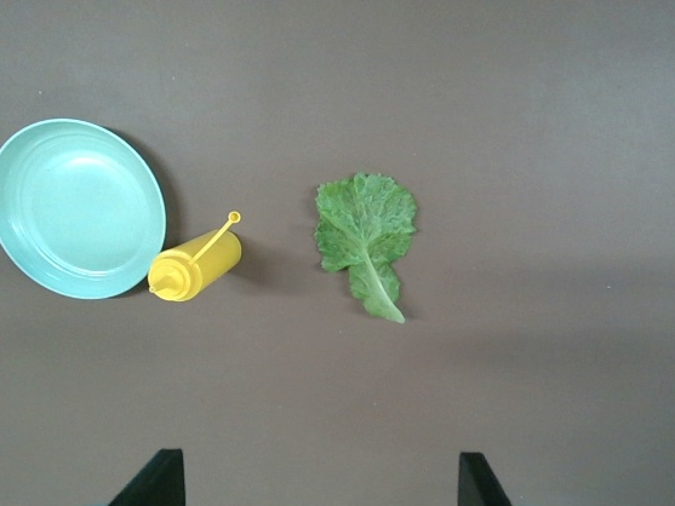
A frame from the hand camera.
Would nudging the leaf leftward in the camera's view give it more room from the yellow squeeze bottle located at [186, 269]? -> no
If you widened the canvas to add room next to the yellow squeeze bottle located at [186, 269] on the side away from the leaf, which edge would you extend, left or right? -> left
